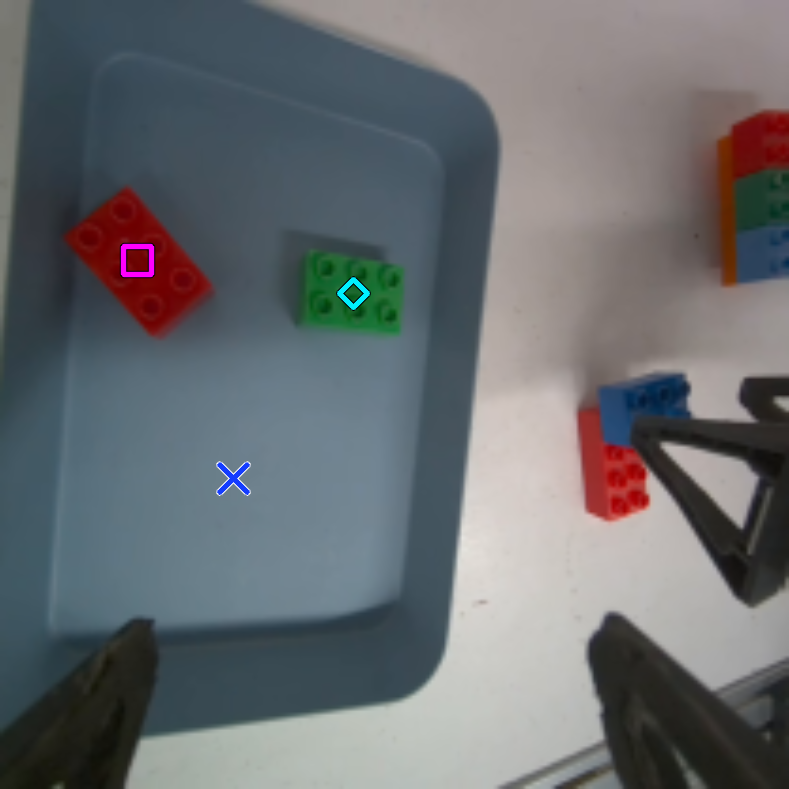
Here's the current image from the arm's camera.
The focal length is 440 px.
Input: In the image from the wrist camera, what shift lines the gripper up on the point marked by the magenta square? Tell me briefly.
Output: About 9.7 centimeters left and 5.0 centimeters up.
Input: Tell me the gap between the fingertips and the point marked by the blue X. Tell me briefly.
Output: Estimated at 14.0 centimeters.
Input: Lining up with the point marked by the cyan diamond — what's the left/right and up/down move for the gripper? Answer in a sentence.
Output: I'd say 1.2 centimeters left and 3.1 centimeters up.
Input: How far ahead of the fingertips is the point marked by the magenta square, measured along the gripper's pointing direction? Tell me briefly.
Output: 11.9 centimeters ahead.
